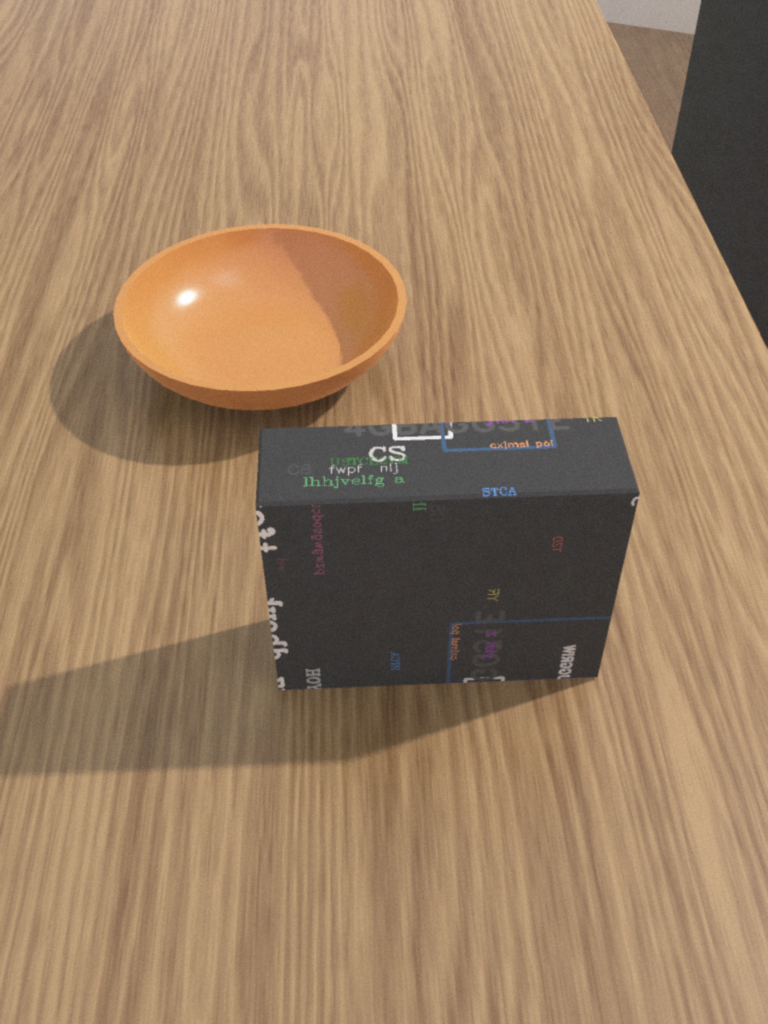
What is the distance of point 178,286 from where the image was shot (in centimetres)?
41.8

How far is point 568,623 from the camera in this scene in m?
0.284

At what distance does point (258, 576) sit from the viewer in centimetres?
33.1

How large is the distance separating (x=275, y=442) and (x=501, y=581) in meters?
0.067

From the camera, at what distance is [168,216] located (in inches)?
19.07

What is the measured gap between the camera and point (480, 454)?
259 millimetres

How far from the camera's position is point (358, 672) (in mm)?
296

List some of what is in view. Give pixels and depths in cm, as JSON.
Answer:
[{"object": "bowl", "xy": [261, 315], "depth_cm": 42.2}]

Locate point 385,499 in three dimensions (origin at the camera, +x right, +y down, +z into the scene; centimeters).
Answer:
(0.0, -0.3, 24.9)

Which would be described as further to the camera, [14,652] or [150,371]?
[150,371]

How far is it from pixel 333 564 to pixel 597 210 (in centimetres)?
29.0

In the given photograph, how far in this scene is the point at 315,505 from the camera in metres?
0.249

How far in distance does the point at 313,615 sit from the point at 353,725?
0.120 feet

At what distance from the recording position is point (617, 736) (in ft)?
0.950

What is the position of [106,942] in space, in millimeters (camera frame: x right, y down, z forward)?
(-65, 101, 251)

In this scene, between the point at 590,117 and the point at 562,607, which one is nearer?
the point at 562,607

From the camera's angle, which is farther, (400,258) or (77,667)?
(400,258)

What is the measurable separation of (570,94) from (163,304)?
284 mm
